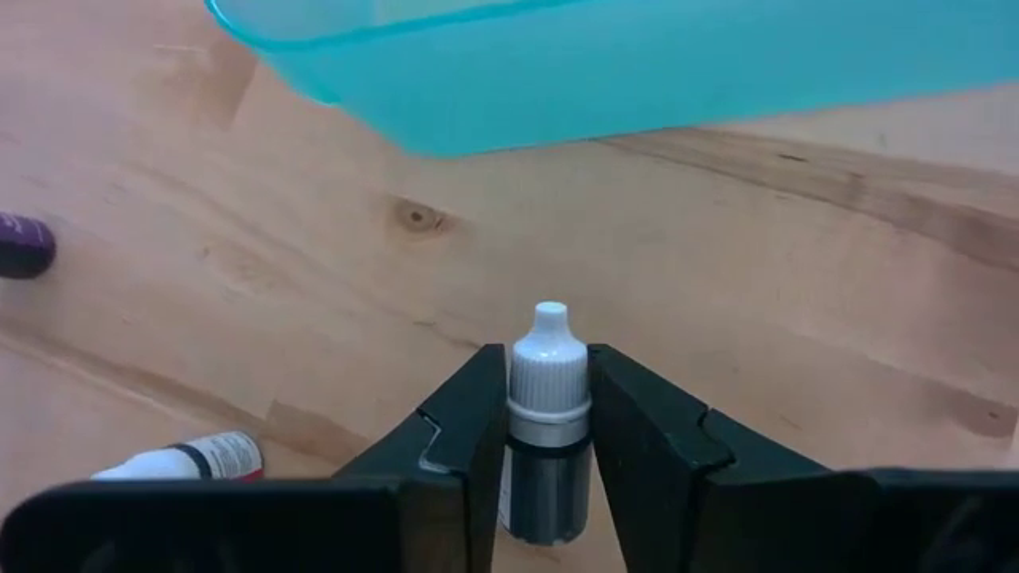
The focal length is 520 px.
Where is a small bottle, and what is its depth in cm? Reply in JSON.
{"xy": [220, 456], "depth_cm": 12.7}
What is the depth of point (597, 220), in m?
0.140
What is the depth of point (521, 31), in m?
0.091
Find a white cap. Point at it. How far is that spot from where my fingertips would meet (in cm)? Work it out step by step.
Where the fingertips would meet: pixel (556, 374), depth ≈ 10.9 cm
White cap: pixel (550, 397), depth ≈ 9.5 cm
Forward = object depth - fingertip depth = 9.5 - 10.9 = -1.4 cm
Right of the fingertips ≈ -0.2 cm
Down from the fingertips ≈ 0.2 cm
Distance = √(forward² + right² + down²) = √((-1.4)² + (-0.2)² + 0.2²) = 1.4 cm
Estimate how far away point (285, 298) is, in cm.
14.8
